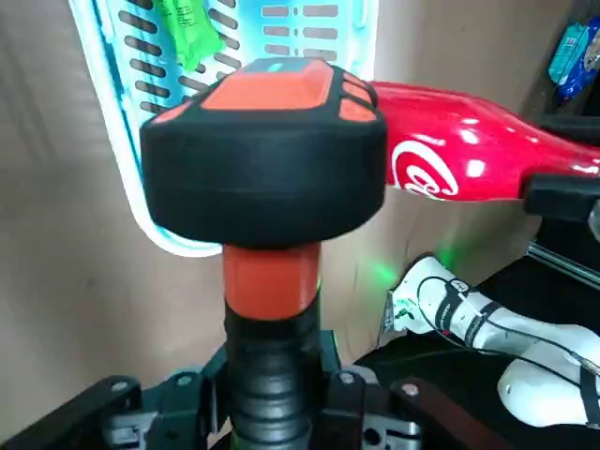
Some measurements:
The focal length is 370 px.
- I want to know how far the spot at (539, 253) is from the camera.
- 130.7 cm.
- How far does the spot at (451, 81) lie from the point of view of this shot?
- 68.6 cm.
- Where along the depth axis is the cola at pixel (458, 158), counting from the camera?
- 13.2 cm.
- If I'm looking through this camera, how far away is the spot at (127, 147)?
- 25.3 cm.
